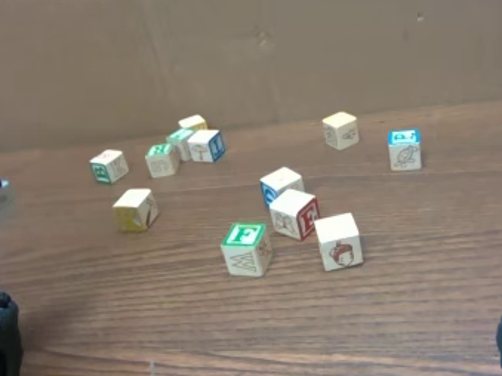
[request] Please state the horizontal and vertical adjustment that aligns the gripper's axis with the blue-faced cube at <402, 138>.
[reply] In the end effector's frame, pointing the fingers straight at the blue-faced cube at <402, 138> calls for a shift of 0.128 metres right and 0.122 metres down.
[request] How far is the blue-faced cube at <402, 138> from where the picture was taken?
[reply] The camera is 0.479 metres from the blue-faced cube at <402, 138>.
